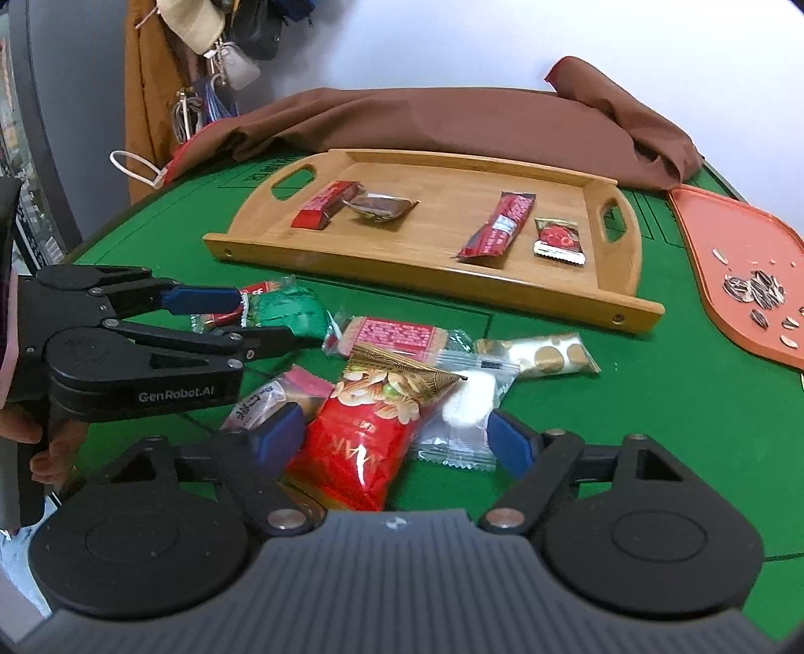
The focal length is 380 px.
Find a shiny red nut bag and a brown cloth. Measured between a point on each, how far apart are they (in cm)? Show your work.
Shiny red nut bag: pixel (361, 434), depth ≈ 13.1 cm
Brown cloth: pixel (593, 128), depth ≈ 46.0 cm
Offset across the image ≈ 45.7 cm
Depth offset = 46.0 − 13.1 = 32.9 cm
Straight-line distance = √(offset across the image² + depth offset²) = √(45.7² + 32.9²) = 56.3 cm
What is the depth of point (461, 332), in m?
0.237
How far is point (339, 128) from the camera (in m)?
0.529
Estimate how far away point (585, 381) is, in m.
0.201
